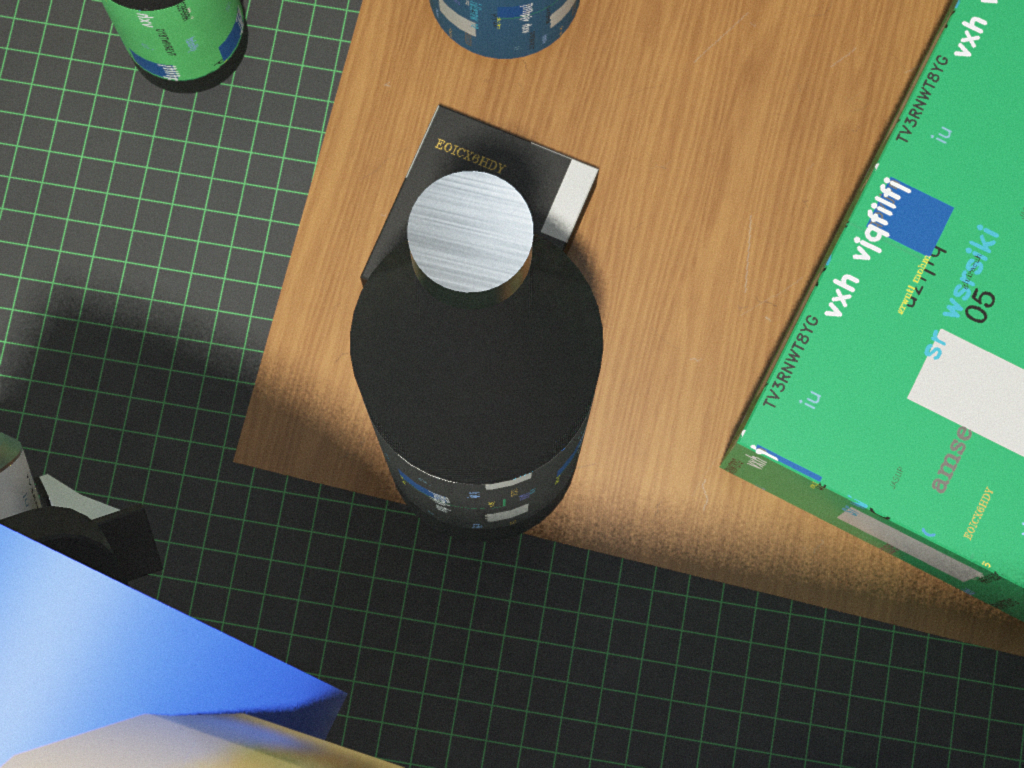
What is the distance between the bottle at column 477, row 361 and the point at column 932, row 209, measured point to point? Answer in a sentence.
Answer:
Taking depth into account, the bottle at column 477, row 361 and the point at column 932, row 209 are 263 mm apart.
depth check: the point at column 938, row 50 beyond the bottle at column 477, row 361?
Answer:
yes
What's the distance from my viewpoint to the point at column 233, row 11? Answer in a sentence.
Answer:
From where the picture was taken, the point at column 233, row 11 is about 730 mm away.
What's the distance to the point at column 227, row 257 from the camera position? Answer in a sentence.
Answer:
Relative to the camera, the point at column 227, row 257 sits at a depth of 750 mm.
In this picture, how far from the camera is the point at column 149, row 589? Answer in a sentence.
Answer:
The image puts the point at column 149, row 589 at a depth of 722 mm.
